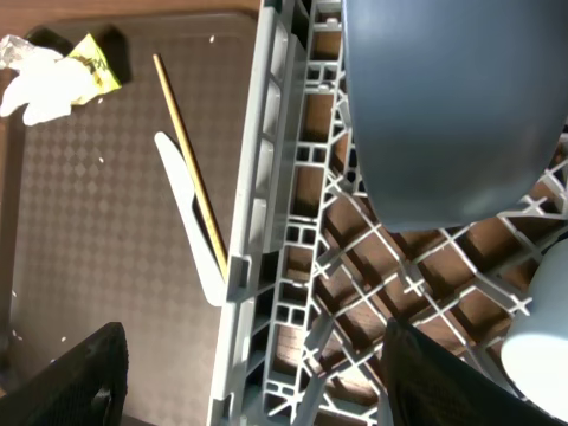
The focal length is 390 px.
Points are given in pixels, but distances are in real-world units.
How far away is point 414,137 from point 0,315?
1.601 ft

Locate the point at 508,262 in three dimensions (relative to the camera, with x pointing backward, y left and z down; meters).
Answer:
(-0.290, -0.161, 0.035)

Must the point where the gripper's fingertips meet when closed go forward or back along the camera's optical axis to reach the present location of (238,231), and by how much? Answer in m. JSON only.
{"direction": "forward", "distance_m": 0.149}

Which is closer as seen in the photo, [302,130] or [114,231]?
[302,130]

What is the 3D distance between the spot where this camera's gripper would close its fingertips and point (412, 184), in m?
0.067

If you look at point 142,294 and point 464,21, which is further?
point 142,294

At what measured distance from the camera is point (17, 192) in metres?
0.406

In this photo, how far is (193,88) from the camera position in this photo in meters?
0.354

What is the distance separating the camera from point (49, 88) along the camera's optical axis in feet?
1.186

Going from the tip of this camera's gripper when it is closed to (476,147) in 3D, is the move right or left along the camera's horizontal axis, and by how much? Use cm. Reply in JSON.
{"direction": "right", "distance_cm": 6.0}

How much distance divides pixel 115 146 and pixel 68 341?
0.214 m

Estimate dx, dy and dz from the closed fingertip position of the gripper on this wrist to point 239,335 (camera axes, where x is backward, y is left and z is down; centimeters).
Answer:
(-16.7, 2.3, 5.0)

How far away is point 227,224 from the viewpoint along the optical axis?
347 mm

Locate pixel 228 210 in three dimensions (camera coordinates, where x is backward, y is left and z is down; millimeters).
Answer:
(-346, 50, -3)

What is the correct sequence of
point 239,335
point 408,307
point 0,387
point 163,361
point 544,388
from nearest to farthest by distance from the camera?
point 544,388, point 239,335, point 408,307, point 163,361, point 0,387

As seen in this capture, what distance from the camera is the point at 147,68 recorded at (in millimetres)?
366

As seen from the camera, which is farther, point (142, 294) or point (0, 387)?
point (0, 387)

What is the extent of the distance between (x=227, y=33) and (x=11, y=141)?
27.7 cm

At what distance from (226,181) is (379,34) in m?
0.269

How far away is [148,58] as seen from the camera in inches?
14.37

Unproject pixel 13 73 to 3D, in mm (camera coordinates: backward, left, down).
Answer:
(-408, 307, -158)

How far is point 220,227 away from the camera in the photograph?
1.142 ft

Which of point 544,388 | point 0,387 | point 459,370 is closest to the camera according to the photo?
point 459,370

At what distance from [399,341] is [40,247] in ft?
1.400

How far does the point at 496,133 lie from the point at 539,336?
0.480ft

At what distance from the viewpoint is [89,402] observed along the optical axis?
0.239ft

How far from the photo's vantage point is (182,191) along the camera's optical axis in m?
0.354
